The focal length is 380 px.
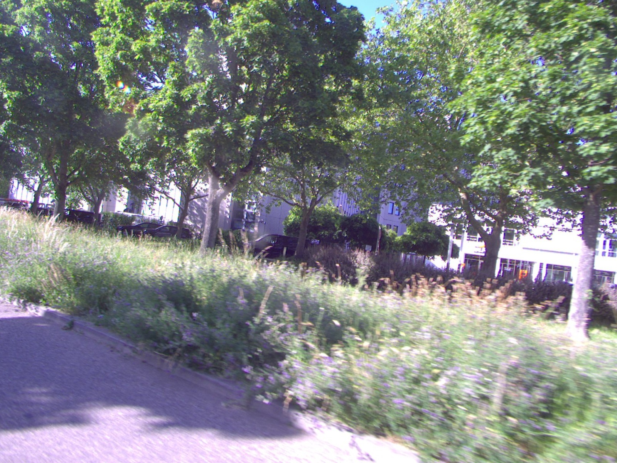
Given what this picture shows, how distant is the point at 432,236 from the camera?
102ft

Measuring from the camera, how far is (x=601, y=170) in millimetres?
6879

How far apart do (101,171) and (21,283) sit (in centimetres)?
2070

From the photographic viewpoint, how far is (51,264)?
17.4 ft

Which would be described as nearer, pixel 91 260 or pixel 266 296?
pixel 266 296

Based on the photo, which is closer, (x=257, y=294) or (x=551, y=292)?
(x=257, y=294)

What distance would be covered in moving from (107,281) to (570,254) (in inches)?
1784

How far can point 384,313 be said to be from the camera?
14.6 feet

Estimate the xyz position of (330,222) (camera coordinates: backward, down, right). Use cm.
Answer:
(-3659, -79, 212)

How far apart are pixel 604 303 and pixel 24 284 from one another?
58.4 ft

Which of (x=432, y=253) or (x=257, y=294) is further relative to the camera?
(x=432, y=253)

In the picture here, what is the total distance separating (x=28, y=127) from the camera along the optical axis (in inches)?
636

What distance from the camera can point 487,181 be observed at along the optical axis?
31.7ft

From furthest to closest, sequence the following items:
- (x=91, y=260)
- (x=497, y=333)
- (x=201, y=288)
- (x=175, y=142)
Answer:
1. (x=175, y=142)
2. (x=91, y=260)
3. (x=201, y=288)
4. (x=497, y=333)

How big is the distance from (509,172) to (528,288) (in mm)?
6911

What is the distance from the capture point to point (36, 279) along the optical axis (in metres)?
5.66

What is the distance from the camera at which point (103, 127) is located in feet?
58.8

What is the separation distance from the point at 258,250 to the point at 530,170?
2091 cm

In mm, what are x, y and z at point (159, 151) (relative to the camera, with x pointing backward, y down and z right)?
(-15945, -3195, -6263)

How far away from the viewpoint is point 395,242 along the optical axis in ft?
119

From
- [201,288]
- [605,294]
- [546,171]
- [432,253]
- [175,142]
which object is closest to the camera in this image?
[201,288]

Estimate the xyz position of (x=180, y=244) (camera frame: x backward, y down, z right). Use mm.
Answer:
(-29529, 994, -10021)

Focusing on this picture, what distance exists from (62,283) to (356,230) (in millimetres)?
28076
